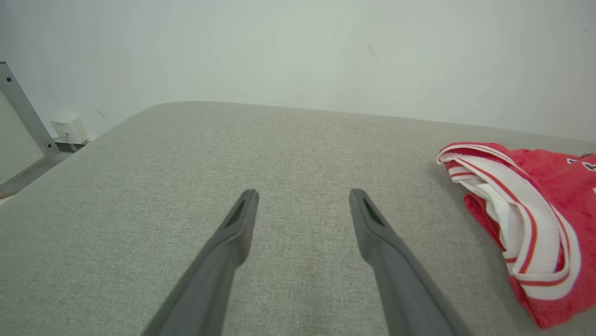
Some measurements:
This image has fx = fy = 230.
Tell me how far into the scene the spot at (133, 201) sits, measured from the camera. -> around 22.2 cm
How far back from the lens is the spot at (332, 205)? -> around 21.6 cm
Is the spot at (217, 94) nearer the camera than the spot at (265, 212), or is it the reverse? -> the spot at (265, 212)
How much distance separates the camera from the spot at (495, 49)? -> around 58.2 cm
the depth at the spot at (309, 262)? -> around 17.3 cm
